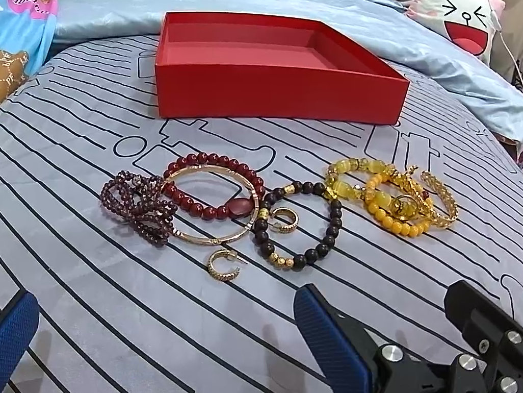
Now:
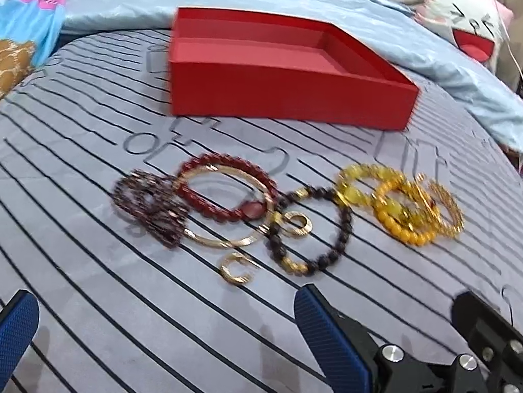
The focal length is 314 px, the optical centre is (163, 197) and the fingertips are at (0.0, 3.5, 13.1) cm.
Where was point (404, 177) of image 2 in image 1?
[395, 170]
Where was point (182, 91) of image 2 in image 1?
[171, 94]
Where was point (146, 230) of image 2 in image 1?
[134, 229]
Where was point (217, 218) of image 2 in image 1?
[204, 216]
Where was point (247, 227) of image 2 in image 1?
[234, 224]
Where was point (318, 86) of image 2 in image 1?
[308, 84]
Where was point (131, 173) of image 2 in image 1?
[119, 175]
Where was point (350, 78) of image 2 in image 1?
[340, 75]
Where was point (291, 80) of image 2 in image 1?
[276, 78]
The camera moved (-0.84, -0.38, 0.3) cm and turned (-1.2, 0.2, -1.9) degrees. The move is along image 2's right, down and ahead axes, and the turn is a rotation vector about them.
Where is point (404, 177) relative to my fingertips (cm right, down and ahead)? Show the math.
In image 1: (395, 170)
Lens distortion: too large to triangulate
Depth: about 19.1 cm
Right of the camera: about 18.7 cm
Down from the camera: about -1.5 cm
From the fingertips = (right, down, depth) - fingertips = (18.7, -1.5, 19.1) - (0.0, 3.5, 13.1) = (18.7, -5.0, 6.0) cm
Between the fingers? no
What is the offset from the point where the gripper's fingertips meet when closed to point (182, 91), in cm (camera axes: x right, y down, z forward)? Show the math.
In image 1: (171, 94)
Lens distortion: too large to triangulate
Depth: about 24.0 cm
Right of the camera: about 1.5 cm
Down from the camera: about -8.5 cm
From the fingertips = (right, down, depth) - fingertips = (1.5, -8.5, 24.0) - (0.0, 3.5, 13.1) = (1.5, -12.0, 10.9) cm
Between the fingers? no
